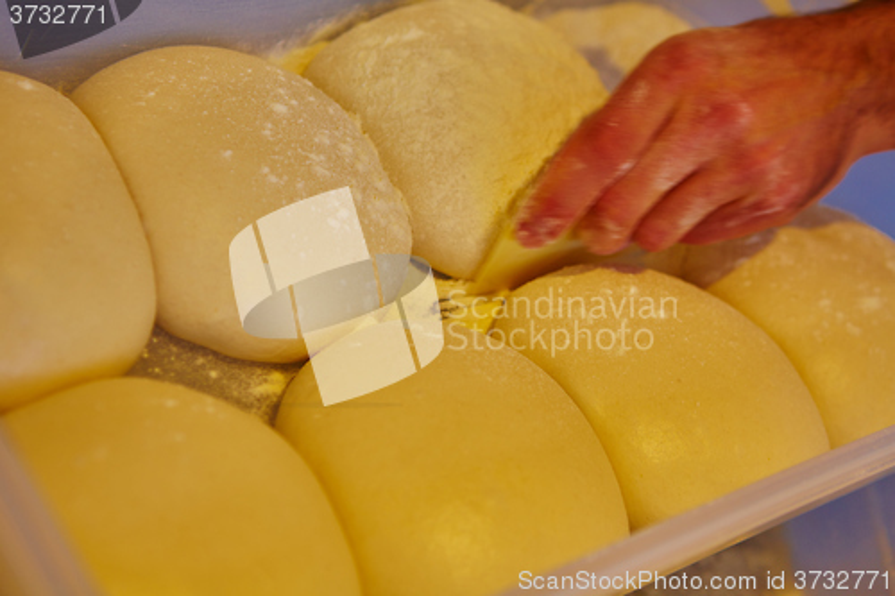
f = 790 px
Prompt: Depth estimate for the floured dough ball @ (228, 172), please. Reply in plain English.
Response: The camera is 36.2 centimetres from the floured dough ball @ (228, 172).

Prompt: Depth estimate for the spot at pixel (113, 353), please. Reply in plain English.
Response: The camera is 33.5 centimetres from the spot at pixel (113, 353).

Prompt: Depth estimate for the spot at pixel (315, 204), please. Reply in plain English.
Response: The camera is 37.3 centimetres from the spot at pixel (315, 204).

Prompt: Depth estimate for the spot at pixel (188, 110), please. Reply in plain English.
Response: The camera is 37.3 centimetres from the spot at pixel (188, 110).

